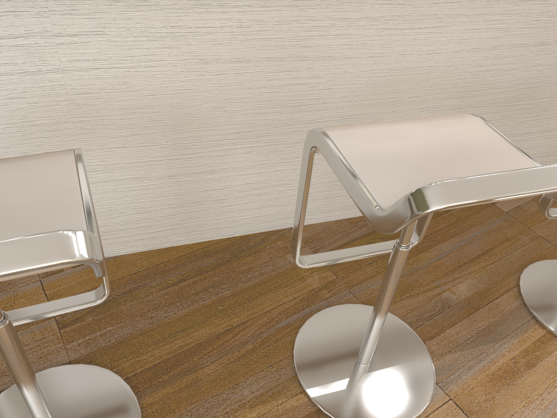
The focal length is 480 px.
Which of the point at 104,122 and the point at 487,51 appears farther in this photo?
the point at 487,51

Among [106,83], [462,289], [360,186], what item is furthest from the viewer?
[462,289]

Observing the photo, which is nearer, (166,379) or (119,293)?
(166,379)

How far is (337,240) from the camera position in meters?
1.83

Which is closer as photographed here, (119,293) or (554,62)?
(119,293)

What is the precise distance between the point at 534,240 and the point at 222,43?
4.74 ft

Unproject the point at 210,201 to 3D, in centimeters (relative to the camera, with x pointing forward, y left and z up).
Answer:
(166, 24, 3)

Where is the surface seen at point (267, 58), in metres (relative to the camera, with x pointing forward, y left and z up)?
(1.39, 0.03, 0.43)

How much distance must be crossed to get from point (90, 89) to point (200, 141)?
353mm

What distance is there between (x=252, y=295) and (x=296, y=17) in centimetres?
87

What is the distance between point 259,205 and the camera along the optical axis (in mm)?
1745

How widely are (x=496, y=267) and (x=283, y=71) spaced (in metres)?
1.07

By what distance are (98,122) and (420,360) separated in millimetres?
1163

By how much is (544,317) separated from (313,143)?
1115mm

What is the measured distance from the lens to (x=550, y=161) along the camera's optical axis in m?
2.12

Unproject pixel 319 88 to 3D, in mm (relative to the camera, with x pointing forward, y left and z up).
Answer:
(1511, -127, 376)

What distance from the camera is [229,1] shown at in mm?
1256

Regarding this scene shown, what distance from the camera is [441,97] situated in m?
1.69

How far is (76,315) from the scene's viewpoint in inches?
58.4

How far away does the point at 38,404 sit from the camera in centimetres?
105

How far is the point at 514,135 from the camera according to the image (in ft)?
6.36

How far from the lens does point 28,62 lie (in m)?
1.20

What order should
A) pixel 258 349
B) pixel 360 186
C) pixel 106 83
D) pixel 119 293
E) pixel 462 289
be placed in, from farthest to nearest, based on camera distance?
pixel 462 289 → pixel 119 293 → pixel 258 349 → pixel 106 83 → pixel 360 186
